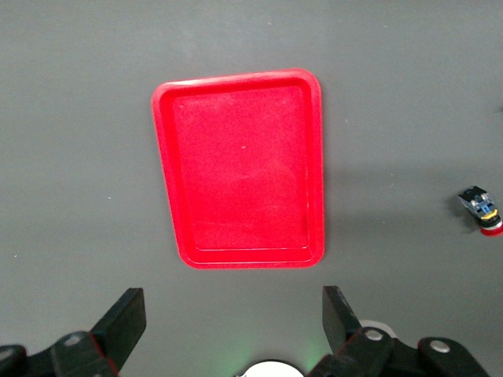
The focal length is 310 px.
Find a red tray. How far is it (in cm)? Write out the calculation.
Position in the image: (240, 135)
Opposite edges: (235, 76), (244, 267)
Apparent span = sqrt((244 - 235)^2 + (267 - 76)^2) = 191 px
True span ≈ 32.7 cm
Distance = focal length * true span / apparent span = 310 * 32.7 / 191 = 53.1 cm
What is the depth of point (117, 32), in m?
0.478
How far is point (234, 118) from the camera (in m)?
0.499
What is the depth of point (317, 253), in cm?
53.7
